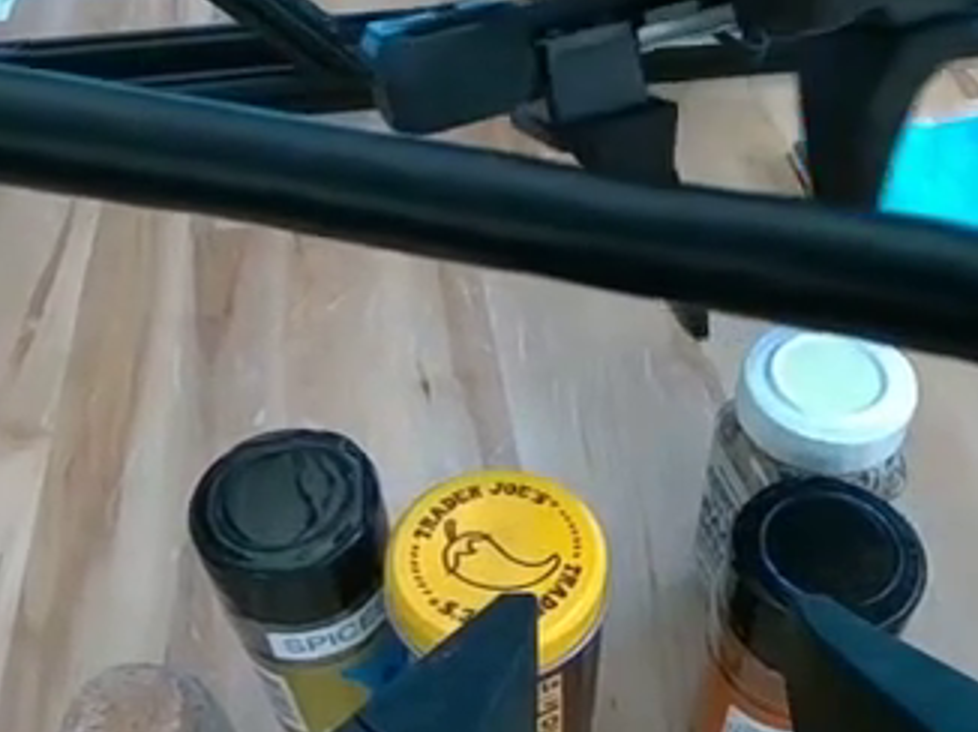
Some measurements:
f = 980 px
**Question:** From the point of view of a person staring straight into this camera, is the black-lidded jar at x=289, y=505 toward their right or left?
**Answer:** right

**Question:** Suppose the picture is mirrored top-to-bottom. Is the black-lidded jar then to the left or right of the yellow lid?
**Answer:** left

